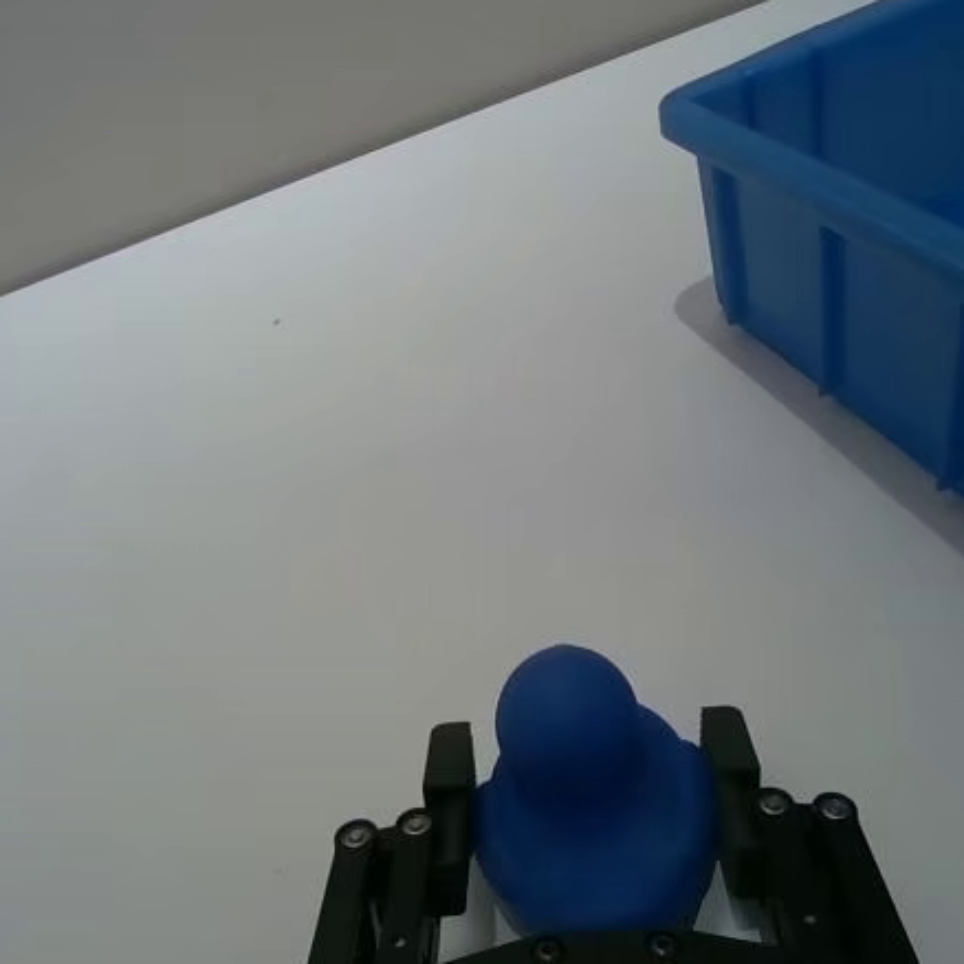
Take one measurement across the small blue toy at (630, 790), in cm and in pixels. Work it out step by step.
Real size ~ 4.4 cm
Edges: (478, 790), (714, 790)
Size in pixels = 714 - 478 = 236 px
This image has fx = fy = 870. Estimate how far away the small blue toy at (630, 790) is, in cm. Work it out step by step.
Depth = focal length * real size / size in pixels = 870 * 4.4 / 236 = 16.2 cm
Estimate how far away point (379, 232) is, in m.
0.37
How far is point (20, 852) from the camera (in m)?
0.20
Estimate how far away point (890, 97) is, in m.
0.27
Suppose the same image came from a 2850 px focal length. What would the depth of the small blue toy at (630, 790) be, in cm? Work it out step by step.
Depth = focal length * real size / size in pixels = 2850 * 4.4 / 236 = 53.1 cm
